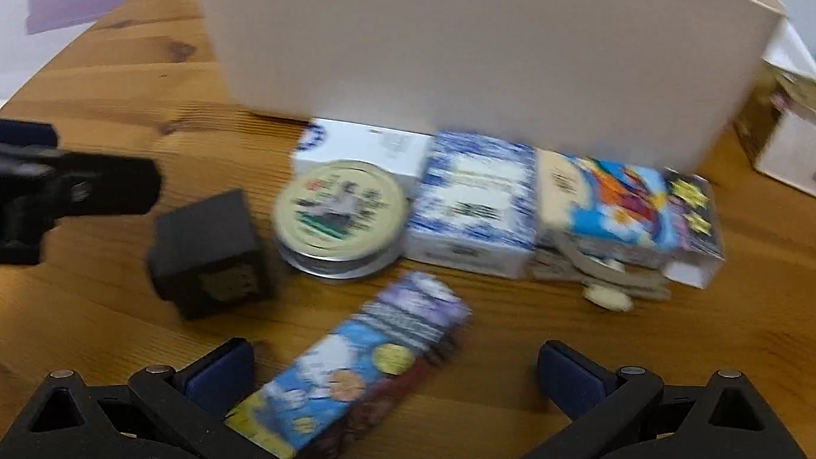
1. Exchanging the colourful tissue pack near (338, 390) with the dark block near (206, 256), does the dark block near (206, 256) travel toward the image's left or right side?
Right.
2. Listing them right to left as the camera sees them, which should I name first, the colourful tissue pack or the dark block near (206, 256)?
The colourful tissue pack.
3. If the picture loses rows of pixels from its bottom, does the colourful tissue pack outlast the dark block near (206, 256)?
No.
